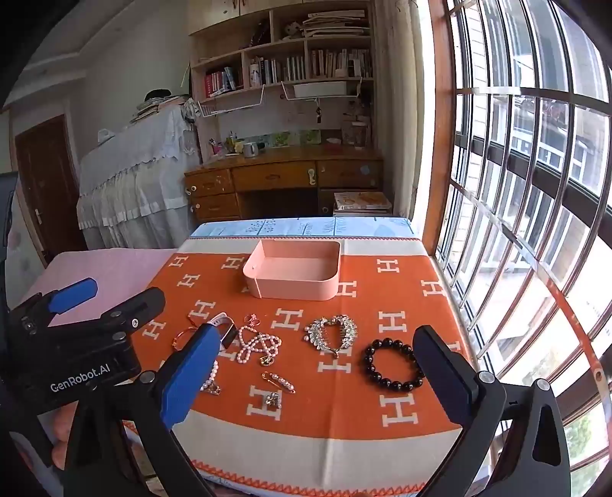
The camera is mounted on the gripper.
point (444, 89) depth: 62.5 centimetres.
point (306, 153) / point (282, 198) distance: 37.5 centimetres.
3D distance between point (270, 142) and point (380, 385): 175.2 centimetres.
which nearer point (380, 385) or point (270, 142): Point (380, 385).
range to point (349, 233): 59.2 centimetres.
